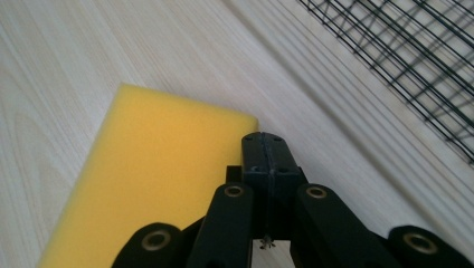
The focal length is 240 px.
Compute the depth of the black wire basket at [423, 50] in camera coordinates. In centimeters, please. about 13.7 centimeters
